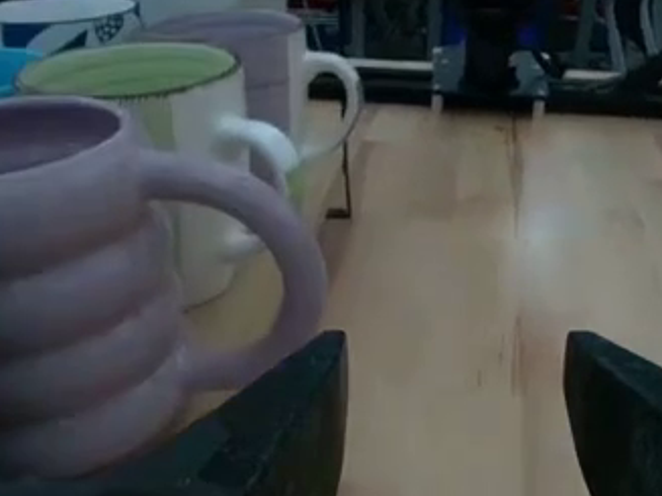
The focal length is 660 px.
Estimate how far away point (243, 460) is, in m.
0.06
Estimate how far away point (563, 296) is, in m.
0.40
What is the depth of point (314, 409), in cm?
8.0
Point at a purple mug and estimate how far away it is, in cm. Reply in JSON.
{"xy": [35, 183], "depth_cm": 16.3}
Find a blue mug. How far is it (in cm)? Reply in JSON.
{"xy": [49, 25], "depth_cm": 32.6}
